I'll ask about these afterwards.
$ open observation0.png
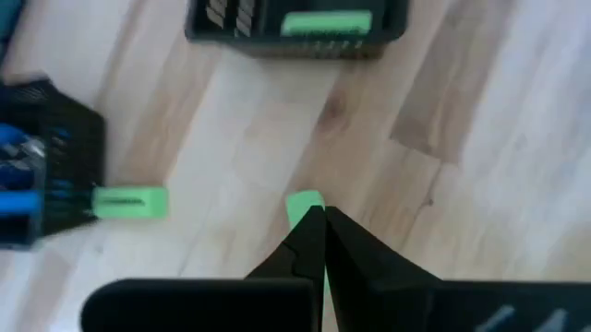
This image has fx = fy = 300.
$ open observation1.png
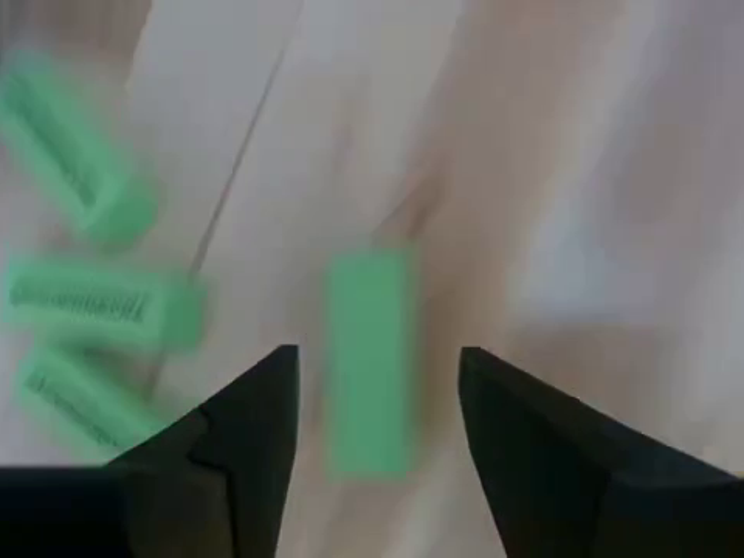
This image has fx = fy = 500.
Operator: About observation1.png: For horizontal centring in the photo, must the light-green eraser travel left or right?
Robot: Right
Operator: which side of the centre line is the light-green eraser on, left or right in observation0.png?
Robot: Left
